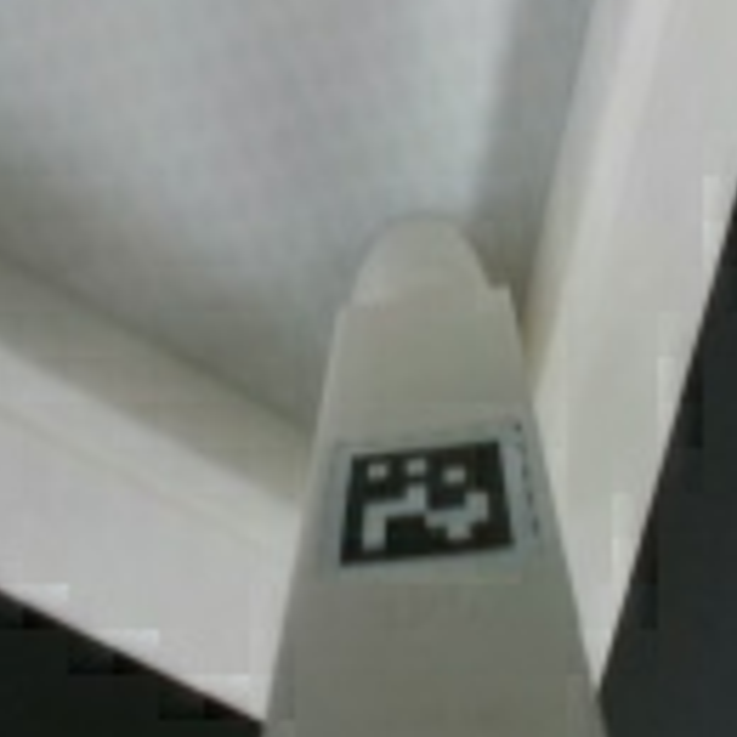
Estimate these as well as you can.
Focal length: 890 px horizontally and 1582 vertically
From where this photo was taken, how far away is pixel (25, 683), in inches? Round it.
9 in
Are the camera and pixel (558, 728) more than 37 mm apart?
Yep
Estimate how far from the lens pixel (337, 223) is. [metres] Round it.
0.20 m
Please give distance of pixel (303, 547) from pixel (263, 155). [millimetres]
96 mm
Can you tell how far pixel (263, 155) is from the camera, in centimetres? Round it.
19 cm
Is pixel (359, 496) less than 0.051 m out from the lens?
Nope
